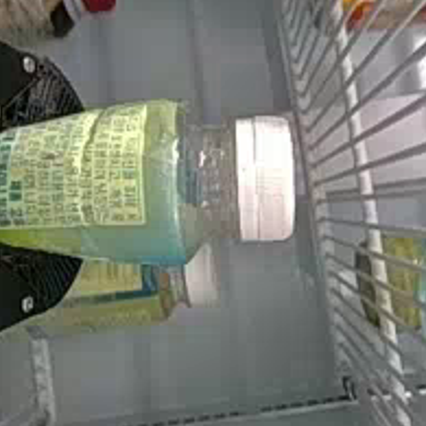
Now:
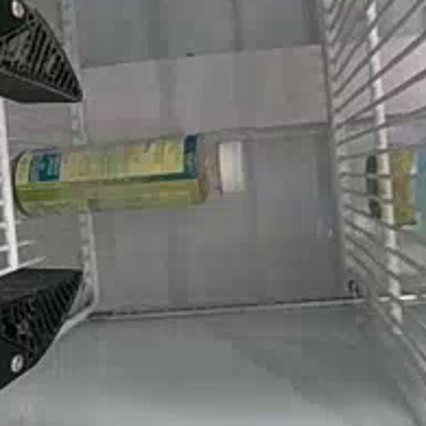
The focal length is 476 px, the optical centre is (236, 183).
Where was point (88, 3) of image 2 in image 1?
hidden
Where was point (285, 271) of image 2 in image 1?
[269, 368]
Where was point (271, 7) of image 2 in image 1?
[236, 74]
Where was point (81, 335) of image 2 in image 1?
out of view
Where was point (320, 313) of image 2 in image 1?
[313, 425]
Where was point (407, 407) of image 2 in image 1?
out of view
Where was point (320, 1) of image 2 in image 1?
[288, 66]
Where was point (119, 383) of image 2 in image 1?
out of view
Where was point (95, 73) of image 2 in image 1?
hidden
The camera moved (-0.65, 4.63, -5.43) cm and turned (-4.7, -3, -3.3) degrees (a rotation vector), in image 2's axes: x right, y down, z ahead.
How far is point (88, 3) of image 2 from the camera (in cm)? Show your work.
In image 1: hidden, so can't triangulate
Estimated depth ≈ 53.8 cm
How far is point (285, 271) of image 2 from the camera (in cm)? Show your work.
In image 1: (269, 368)
Lens distortion: small
Without the rotation = (269, 368) rotated by (4.7, 3, 3.3) degrees = (284, 327)
Disparity in y = 327 − 271 = 56 px
Pixels from centre = 327 − 183 = 144 px
Depth = (focal length × move down − pixels from centre × move ahead) / disparity = (476 × 4.63 − 144 × (-5.43)) / 56 = (2203.88 − (-781.92)) / 56 = 2985.8 / 56 = 53.3 cm
